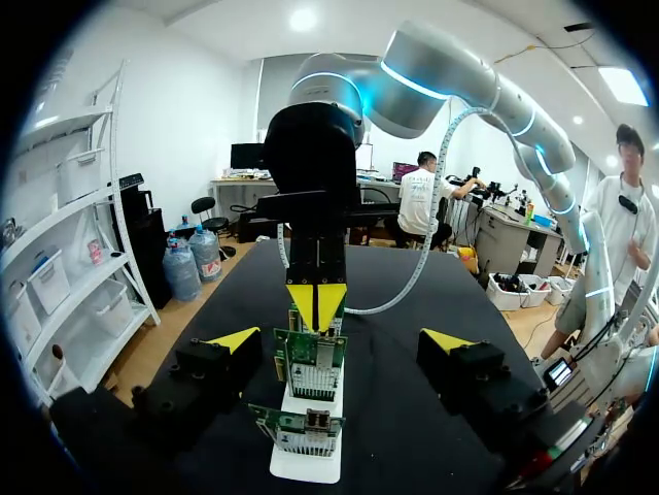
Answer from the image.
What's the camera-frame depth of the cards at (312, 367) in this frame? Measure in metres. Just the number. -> 0.191
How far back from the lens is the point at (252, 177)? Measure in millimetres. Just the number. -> 2375
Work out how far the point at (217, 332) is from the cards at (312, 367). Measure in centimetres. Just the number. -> 24.1
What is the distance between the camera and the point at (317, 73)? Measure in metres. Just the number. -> 0.201
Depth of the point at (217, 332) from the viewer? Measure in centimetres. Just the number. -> 32.9
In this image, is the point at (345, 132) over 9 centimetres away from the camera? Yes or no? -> yes
